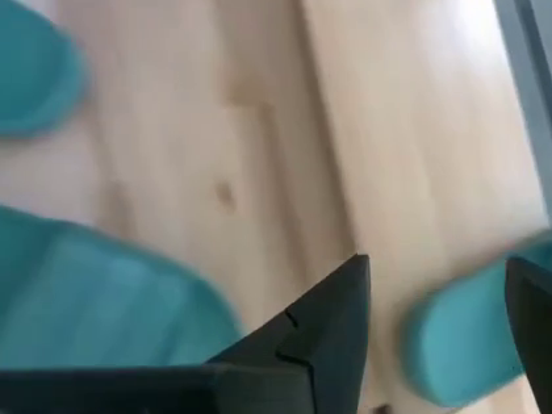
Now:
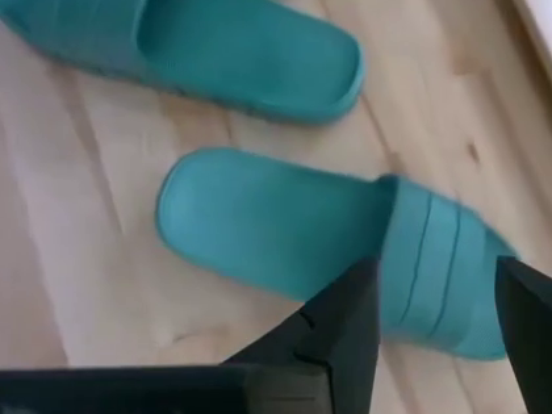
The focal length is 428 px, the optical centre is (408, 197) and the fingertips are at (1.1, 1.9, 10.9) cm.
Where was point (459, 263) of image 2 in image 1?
[135, 328]
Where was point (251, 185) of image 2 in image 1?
out of view
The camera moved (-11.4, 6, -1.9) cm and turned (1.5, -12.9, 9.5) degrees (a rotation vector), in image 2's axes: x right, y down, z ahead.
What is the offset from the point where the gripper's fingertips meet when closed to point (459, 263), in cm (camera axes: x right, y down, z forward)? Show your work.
Same point in image 1: (135, 328)
Lens distortion: small
Without the rotation = (135, 328) rotated by (-1.5, 12.9, -9.5) degrees = (276, 358)
Parallax in x = 276 − 459 = -183 px
Pixels from centre = 276 − 408 = -132 px
Depth = (focal length × move right − pixels from centre × move ahead) ÷ parallax = (428 × (-11.4) − (-132) × (-1.9)) ÷ (-183) = (-4879.2 − 250.8) ÷ (-183) = -5130 ÷ (-183) = 28.0 cm
Right of the camera = (x − centre x) × depth ÷ focal length = (459 − 408) × 28.0 ÷ 428 = 3.3 cm
Down from the camera = (y − centre y) × depth ÷ focal length = (263 − 197) × 28.0 ÷ 428 = 4.3 cm
From the fingertips = (right, down, depth) − fingertips = (3.3, 4.3, 28.0) − (1.1, 1.9, 10.9) = (2.2, 2.4, 17.1) cm
Between the fingers? no
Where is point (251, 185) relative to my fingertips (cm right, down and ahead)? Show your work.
Same point in image 1: out of view, so can't triangulate
Estimated depth ≈ 27.2 cm
Right of the camera = (x − centre x) × depth ÷ focal length = (251 − 408) × 27.2 ÷ 428 = -10.0 cm
Down from the camera = (y − centre y) × depth ÷ focal length = (185 − 197) × 27.2 ÷ 428 = -0.8 cm
From the fingertips = (right, down, depth) − fingertips = (-10.0, -0.8, 27.2) − (1.1, 1.9, 10.9) = (-11.1, -2.7, 16.3) cm
Between the fingers? no
